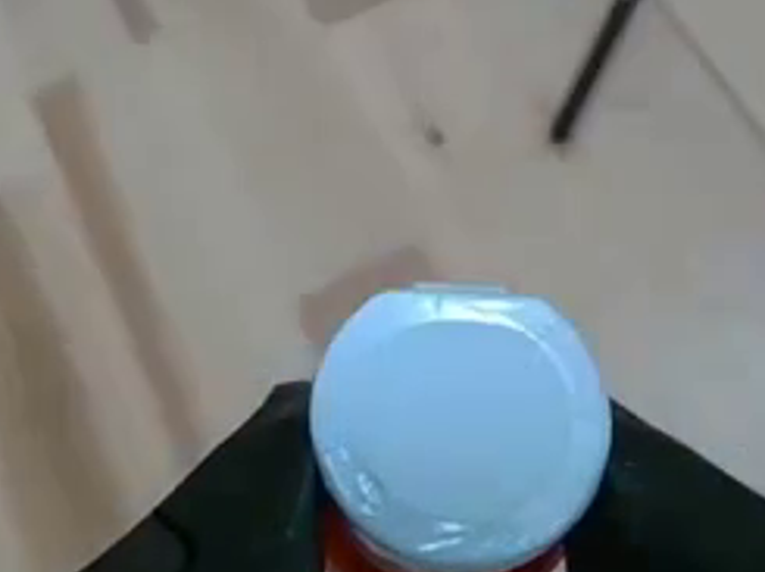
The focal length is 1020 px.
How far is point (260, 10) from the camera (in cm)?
31.1
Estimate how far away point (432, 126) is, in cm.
28.8
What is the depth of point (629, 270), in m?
0.263
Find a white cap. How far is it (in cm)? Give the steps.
Pixel: (463, 429)
Edge pixels: (310, 434), (610, 434)
Size in pixels = 610 - 310 = 300 px
Real size ≈ 2.7 cm
Distance = focal length × real size / size in pixels = 1020 × 2.7 / 300 = 9.2 cm
